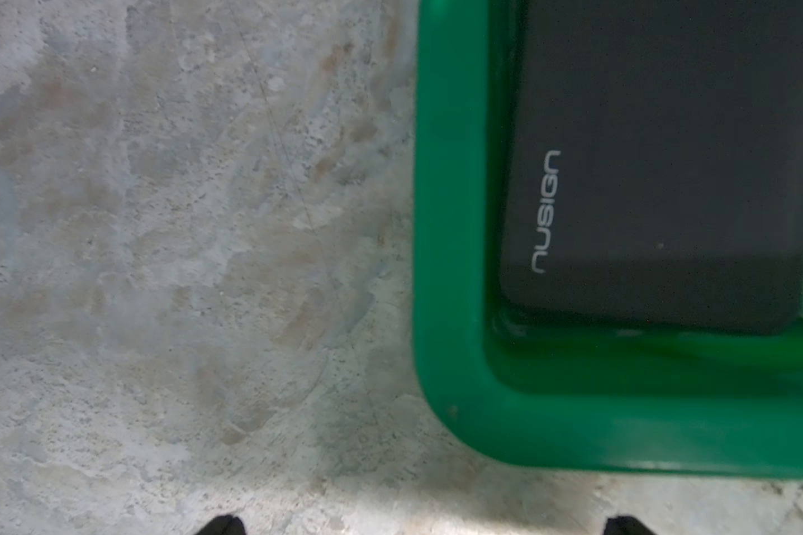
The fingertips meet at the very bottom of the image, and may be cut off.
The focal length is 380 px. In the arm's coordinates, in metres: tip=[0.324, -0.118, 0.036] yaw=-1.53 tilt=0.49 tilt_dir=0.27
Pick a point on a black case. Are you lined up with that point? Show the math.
Black case: pixel (677, 80)
Spot straight below the gripper: (435, 484)
Gap right in the image ~ 0.062 m
Gap up in the image ~ 0.105 m
Image right, in the arm's axes = (cos(yaw), sin(yaw)) = (cos(-1.53), sin(-1.53)) = (0.041, -0.999)
Image up, in the arm's axes = (-sin(yaw), cos(yaw)) = (0.999, 0.041)
Move = gap right * image right + gap up * image up = 0.062 * (0.041, -0.999) + 0.105 * (0.999, 0.041) = (0.107, -0.058) m
Target = tip + move = (0.324, -0.118) + (0.107, -0.058) = (0.431, -0.176) m
Distance to move = sqrt(0.107**2 + (-0.058)**2) = 0.122 m
Lined up (within 0.02 m)? 0.122 >= 0.02, so no
